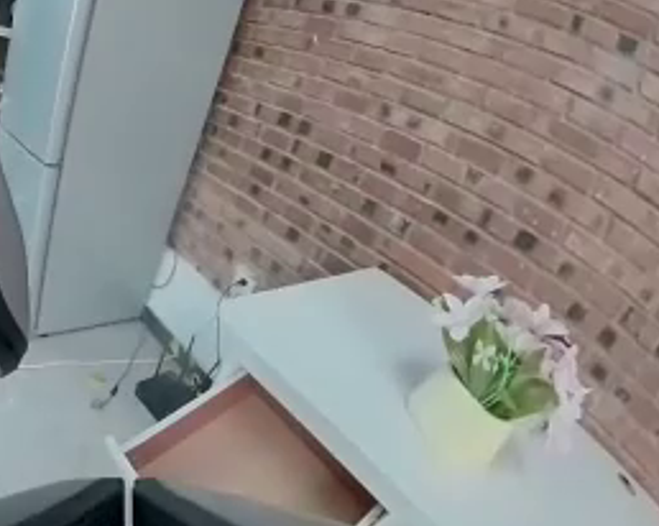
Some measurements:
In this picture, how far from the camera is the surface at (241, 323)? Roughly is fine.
0.53 m or so.
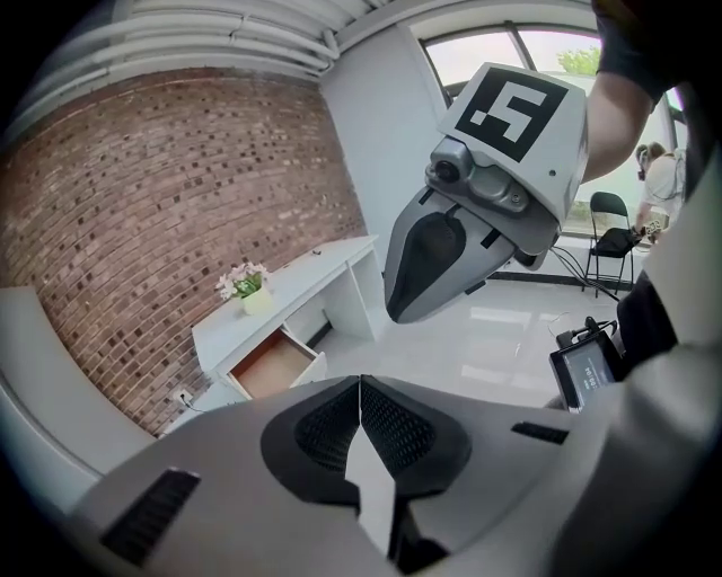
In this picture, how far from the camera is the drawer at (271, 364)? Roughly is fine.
0.70 m or so.
